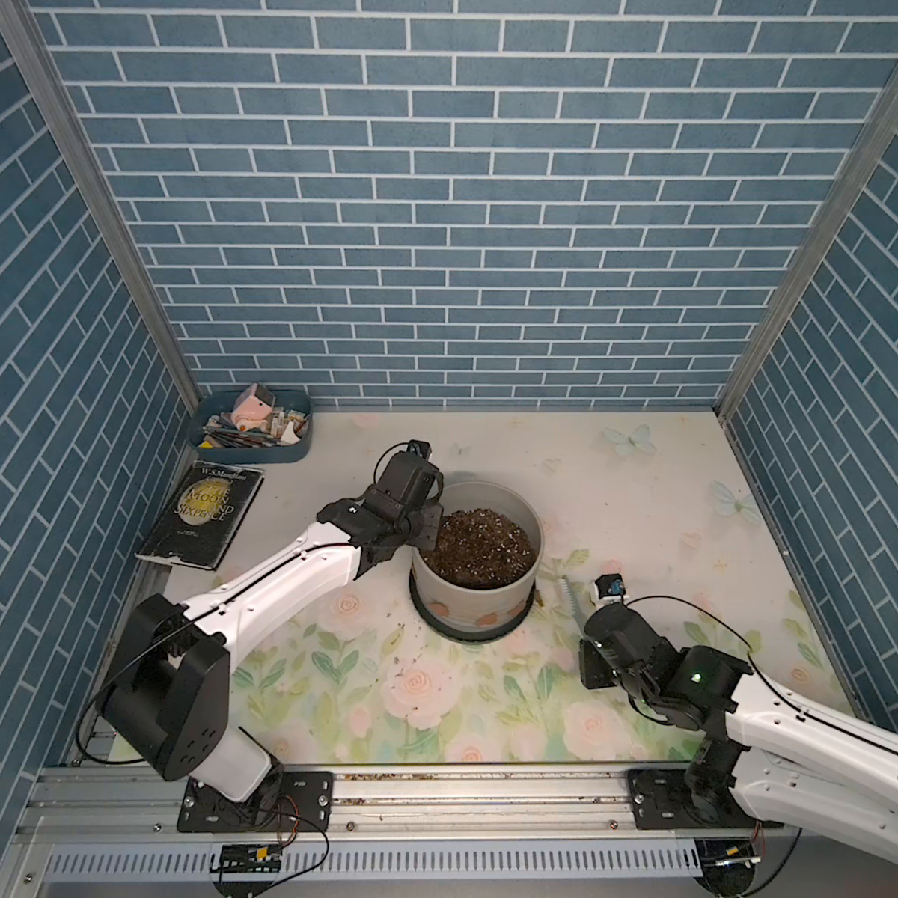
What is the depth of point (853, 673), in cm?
90.0
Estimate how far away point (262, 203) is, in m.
0.915
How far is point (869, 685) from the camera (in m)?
0.858
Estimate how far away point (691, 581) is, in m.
0.982
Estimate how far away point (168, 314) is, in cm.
107.6
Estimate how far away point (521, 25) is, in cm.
72.7
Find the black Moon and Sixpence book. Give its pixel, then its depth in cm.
(197, 523), 101.8 cm
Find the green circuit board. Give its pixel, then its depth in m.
(236, 858), 0.733 m
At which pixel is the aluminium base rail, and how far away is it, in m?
(388, 834), 0.731 m
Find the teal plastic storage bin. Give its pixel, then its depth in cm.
(287, 437), 111.6 cm
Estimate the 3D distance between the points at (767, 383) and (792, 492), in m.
0.233
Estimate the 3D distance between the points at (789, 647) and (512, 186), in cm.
87.6
